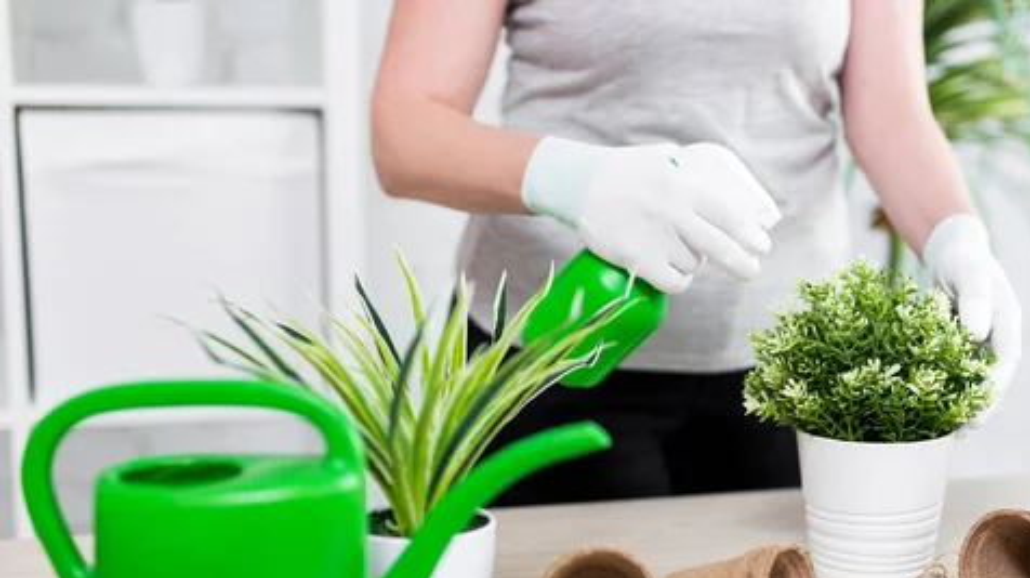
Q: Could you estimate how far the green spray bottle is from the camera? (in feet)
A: It's about 5.1ft away.
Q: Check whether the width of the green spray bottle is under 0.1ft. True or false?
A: False.
